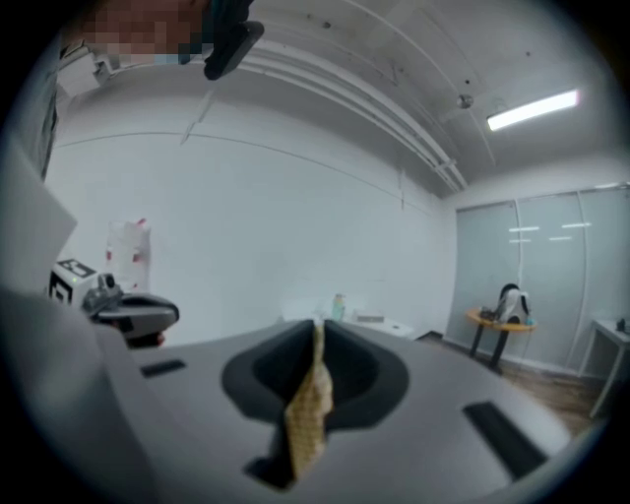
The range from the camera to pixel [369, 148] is 1.7 metres.
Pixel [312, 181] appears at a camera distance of 1.3 metres.
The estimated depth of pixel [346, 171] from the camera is 1.5 metres.
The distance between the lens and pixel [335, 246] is 1.4 metres.
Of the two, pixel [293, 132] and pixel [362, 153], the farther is pixel [362, 153].
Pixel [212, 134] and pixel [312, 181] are 1.0 metres apart.
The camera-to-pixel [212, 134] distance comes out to 0.9 metres.
